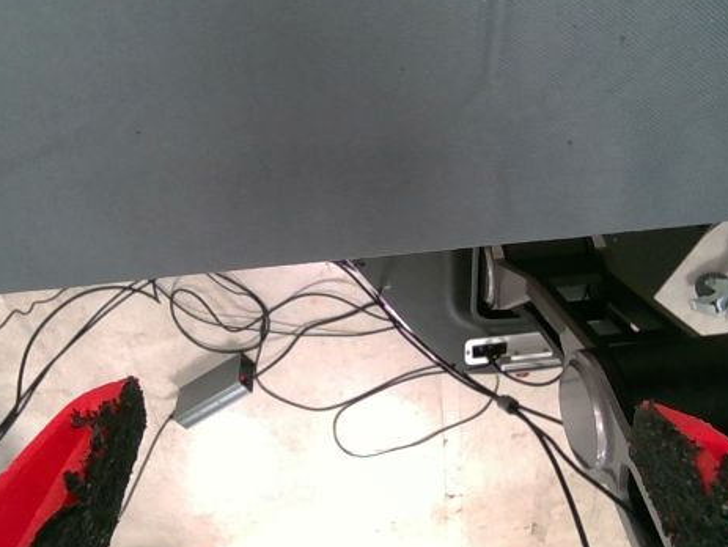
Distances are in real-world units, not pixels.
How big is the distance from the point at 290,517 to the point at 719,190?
5.909 feet

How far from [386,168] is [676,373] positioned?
427 mm

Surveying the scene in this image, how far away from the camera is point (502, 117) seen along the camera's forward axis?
0.225m

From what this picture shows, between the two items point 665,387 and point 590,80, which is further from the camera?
point 665,387

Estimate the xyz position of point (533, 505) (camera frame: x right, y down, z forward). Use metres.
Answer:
(0.513, 0.704, 1.886)

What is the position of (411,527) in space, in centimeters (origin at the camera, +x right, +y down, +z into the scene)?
(14.4, 78.8, 191.2)

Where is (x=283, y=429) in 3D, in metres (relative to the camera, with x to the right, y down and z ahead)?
(-0.213, 0.413, 1.612)

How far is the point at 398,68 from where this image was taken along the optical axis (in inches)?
8.30

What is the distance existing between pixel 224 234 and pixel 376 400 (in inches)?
53.96

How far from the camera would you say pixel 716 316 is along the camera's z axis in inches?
56.26

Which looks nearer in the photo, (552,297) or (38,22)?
(38,22)

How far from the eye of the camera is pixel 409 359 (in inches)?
58.90

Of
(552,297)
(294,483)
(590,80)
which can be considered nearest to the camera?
(590,80)

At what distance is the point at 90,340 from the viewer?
139.1 cm

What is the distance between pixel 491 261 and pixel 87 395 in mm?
850

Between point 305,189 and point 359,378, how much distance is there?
1319 mm

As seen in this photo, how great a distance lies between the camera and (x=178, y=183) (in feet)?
0.747

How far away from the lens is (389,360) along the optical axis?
149.5 centimetres

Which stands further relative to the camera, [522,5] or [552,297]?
[552,297]

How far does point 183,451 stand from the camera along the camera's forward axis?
1636mm

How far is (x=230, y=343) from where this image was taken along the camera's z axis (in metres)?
1.431

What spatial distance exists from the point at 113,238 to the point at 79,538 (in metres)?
0.186

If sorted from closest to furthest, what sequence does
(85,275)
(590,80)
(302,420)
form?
(590,80) < (85,275) < (302,420)
